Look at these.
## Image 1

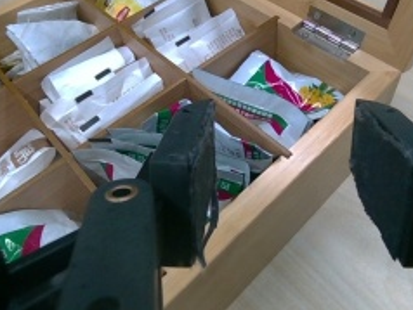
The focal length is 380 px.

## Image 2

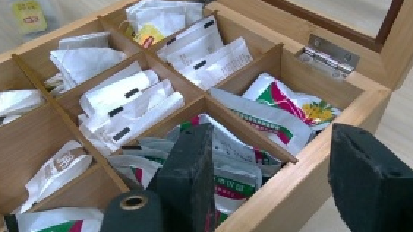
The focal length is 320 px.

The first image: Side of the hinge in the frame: right.
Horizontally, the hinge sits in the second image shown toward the right.
